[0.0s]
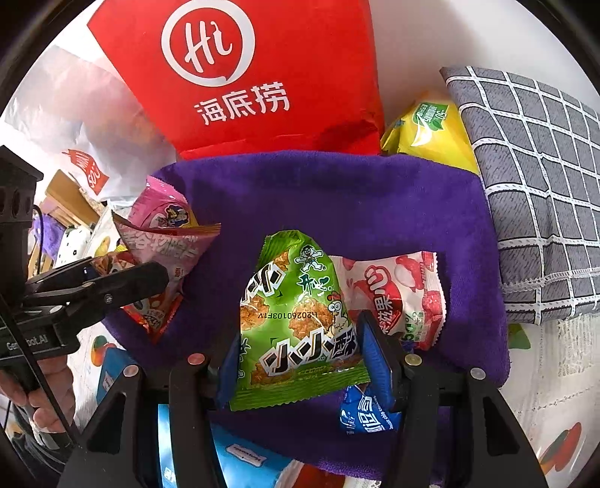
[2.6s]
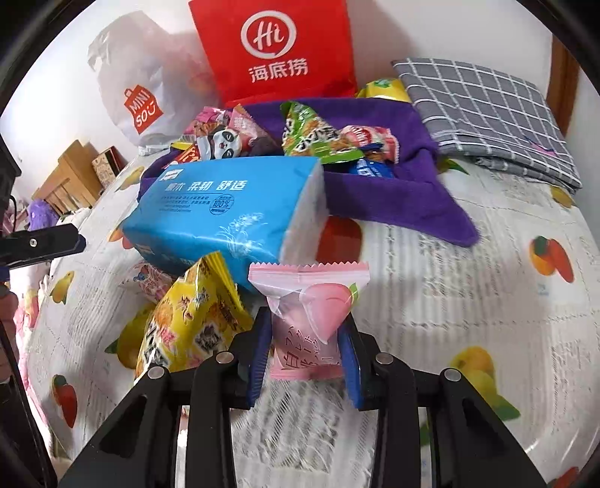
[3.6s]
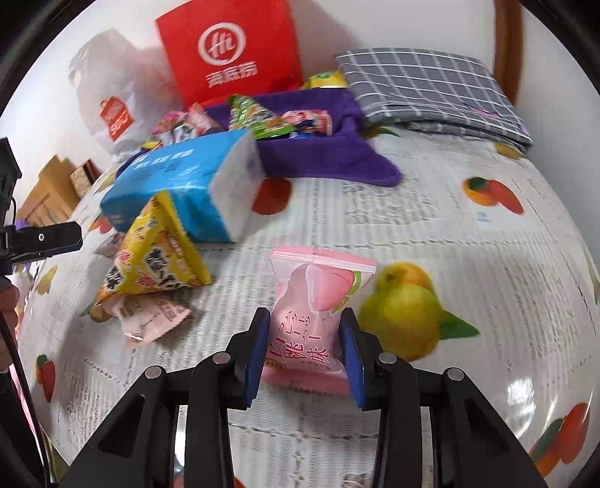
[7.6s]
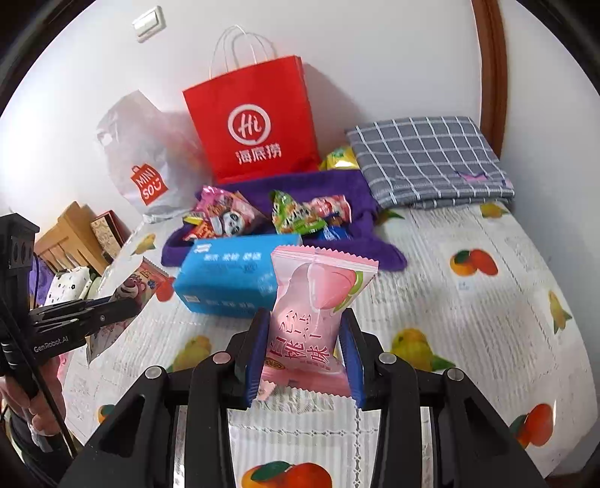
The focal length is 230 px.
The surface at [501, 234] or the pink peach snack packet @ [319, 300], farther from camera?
surface at [501, 234]
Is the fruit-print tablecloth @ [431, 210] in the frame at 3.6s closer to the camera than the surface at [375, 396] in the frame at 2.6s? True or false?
False
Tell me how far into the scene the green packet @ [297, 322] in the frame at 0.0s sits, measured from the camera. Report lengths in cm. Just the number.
9.1
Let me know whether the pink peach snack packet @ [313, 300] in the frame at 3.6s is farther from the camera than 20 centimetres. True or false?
False
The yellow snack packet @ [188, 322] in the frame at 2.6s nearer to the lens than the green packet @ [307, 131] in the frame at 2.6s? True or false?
True
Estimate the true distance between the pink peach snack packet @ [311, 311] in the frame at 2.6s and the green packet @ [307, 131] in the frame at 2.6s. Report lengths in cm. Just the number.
16.7
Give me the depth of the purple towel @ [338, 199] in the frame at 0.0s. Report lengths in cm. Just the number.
18.8
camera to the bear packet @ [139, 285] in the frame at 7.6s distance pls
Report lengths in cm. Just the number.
17.1
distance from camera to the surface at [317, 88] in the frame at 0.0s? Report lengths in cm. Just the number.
13.3
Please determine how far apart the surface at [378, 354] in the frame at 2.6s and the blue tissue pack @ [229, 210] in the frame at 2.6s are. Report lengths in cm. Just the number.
10.6
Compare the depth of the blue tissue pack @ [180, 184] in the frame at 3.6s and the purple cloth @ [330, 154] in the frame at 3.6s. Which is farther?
purple cloth
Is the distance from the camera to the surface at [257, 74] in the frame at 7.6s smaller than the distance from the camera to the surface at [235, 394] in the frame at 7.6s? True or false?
False
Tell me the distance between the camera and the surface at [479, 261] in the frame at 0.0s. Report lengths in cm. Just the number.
11.3
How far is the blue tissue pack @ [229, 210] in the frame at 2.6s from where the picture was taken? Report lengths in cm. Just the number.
12.6
